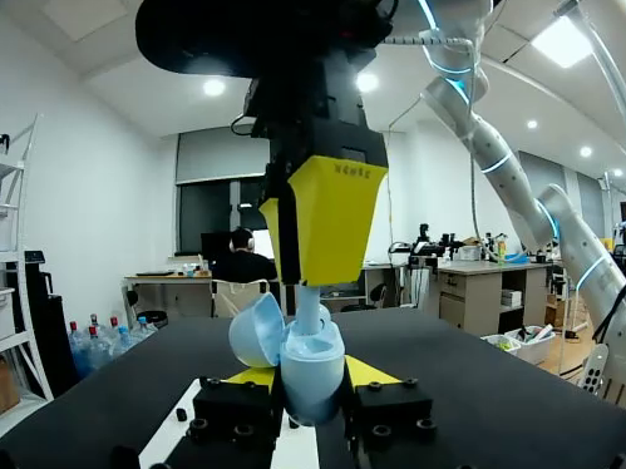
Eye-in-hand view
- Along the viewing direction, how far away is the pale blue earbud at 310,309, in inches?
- Looks like 3.5 in.
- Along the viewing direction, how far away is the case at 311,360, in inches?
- Looks like 3.0 in.
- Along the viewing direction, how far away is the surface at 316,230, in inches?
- Looks like 2.9 in.
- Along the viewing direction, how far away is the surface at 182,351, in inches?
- Looks like 16.2 in.
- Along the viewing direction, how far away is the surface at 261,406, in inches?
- Looks like 2.5 in.
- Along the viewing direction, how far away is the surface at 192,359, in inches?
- Looks like 15.0 in.
